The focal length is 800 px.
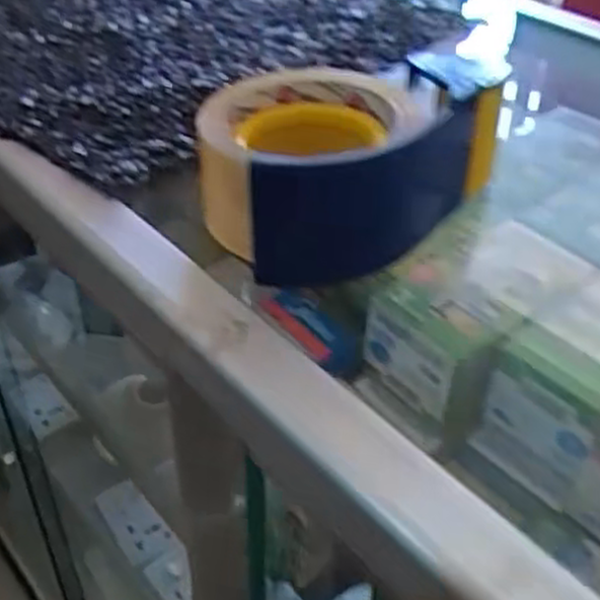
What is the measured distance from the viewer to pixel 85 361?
0.883 m

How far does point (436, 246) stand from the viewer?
0.478 meters

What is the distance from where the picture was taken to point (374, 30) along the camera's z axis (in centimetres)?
55.4

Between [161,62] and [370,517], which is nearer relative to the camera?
[370,517]

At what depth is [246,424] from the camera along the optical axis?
0.310 metres

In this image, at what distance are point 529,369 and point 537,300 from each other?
5.4 cm

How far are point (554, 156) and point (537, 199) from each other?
4.9cm

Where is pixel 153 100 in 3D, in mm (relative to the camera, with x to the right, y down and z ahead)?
(-88, -120, 476)

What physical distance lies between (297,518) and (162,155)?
0.712 ft

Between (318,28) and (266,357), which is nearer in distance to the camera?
(266,357)

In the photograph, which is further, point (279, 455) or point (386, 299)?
point (386, 299)

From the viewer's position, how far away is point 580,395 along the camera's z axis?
1.348ft

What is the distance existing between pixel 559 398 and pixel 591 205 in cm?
15.8

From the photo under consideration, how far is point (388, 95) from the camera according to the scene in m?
0.381

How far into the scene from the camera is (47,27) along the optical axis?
1.833 feet

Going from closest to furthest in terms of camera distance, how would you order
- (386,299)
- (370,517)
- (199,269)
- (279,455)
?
(370,517)
(279,455)
(199,269)
(386,299)

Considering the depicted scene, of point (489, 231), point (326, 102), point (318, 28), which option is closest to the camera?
point (326, 102)

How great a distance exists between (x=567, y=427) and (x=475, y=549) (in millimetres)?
188

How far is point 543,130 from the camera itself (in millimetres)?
578

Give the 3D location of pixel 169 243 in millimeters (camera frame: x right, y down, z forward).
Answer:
(-61, -26, 370)

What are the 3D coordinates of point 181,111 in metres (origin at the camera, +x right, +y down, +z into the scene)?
(-0.069, -0.110, 0.463)

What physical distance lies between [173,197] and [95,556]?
2.376 feet

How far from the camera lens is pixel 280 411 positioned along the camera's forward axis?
0.300 m
